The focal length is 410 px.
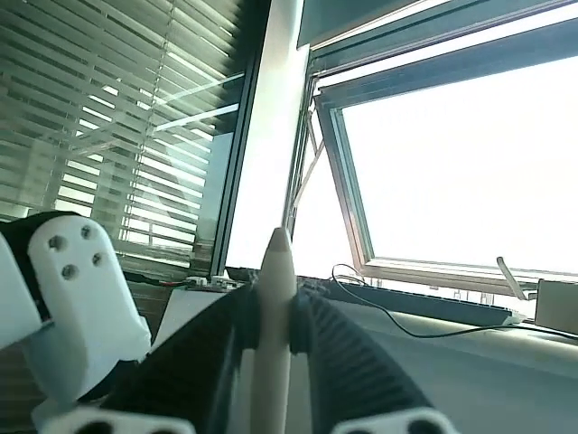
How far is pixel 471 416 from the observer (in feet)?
1.457

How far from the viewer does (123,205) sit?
2.188 ft

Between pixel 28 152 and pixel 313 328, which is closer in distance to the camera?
pixel 313 328

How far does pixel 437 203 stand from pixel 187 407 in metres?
0.762

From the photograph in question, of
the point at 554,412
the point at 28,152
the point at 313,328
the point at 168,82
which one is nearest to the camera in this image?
the point at 313,328

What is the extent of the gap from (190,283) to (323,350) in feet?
2.157

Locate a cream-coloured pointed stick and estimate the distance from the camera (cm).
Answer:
(275, 298), 12.6 cm

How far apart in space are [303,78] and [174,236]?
43.6 cm

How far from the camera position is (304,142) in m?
0.881

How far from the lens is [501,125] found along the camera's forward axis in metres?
0.681

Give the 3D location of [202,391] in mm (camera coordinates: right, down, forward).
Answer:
(-20, 36, 84)

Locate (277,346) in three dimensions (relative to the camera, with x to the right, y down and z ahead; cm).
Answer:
(-0.7, 4.0, 12.6)

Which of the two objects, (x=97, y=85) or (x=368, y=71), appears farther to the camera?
(x=368, y=71)

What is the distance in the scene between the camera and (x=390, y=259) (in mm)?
856

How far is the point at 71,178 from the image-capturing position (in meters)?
0.616

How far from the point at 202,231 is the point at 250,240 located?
0.096 metres

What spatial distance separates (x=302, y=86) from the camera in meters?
0.879

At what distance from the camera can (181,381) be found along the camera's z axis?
0.087 metres
